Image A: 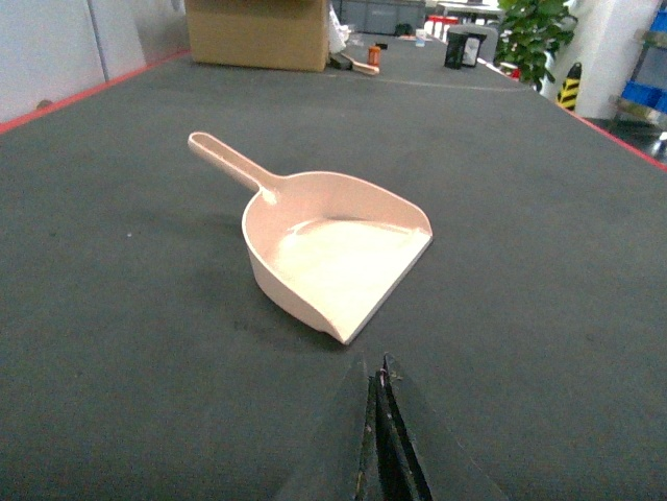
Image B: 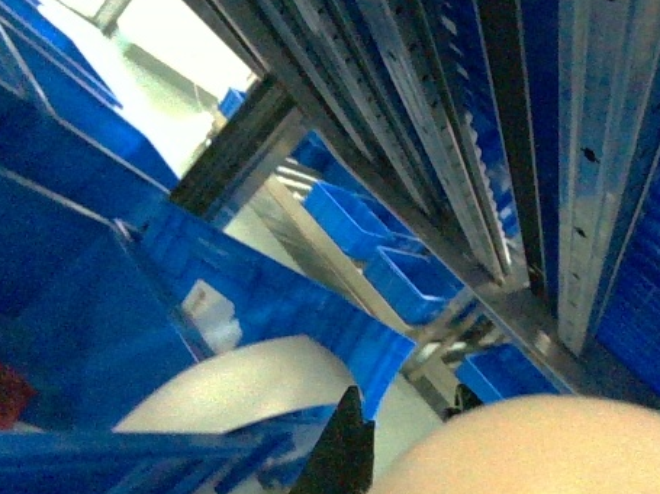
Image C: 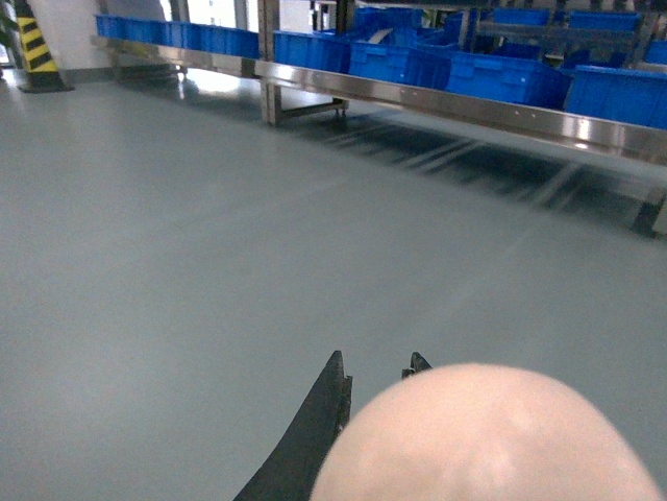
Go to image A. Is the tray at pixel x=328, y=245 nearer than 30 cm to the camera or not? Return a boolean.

false

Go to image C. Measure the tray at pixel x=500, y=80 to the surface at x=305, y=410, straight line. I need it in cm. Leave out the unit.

169.7

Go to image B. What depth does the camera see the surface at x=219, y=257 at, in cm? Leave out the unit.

75.4

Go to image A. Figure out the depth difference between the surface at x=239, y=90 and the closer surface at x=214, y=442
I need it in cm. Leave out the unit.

86.8

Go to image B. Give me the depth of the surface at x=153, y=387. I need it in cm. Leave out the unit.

62.2

